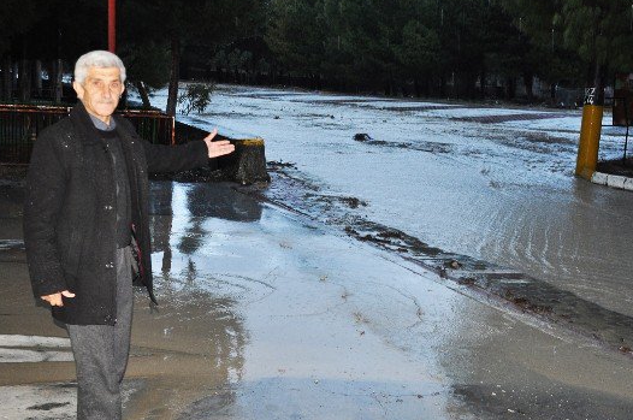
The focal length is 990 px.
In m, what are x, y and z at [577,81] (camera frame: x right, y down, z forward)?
(16.13, -7.97, 61.72)

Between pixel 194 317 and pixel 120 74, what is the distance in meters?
3.16

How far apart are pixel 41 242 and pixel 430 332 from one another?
11.8ft

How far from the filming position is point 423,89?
69.8 metres

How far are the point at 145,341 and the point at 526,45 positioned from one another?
168 ft

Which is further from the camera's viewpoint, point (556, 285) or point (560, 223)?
point (560, 223)

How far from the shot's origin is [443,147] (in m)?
23.7

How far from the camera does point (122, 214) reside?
4.23 meters

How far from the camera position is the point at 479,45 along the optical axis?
5797 centimetres

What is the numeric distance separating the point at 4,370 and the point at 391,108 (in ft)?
127

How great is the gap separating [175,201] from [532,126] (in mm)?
21490

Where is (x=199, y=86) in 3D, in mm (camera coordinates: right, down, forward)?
(-2741, -2895, 23191)

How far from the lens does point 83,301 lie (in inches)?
163

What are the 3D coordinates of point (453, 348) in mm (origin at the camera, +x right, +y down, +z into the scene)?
(911, 923, 6634)

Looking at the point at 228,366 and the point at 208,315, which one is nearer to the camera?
the point at 228,366

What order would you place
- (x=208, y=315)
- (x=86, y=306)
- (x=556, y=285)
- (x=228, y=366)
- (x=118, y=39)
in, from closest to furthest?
1. (x=86, y=306)
2. (x=228, y=366)
3. (x=208, y=315)
4. (x=556, y=285)
5. (x=118, y=39)

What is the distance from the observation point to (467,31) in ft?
195

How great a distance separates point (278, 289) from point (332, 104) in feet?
133

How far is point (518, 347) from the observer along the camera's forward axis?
265 inches

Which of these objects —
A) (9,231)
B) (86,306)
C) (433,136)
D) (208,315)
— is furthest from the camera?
(433,136)

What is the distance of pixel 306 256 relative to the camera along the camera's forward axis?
9521 mm

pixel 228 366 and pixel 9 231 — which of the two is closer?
pixel 228 366

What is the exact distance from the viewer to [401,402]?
18.0 ft
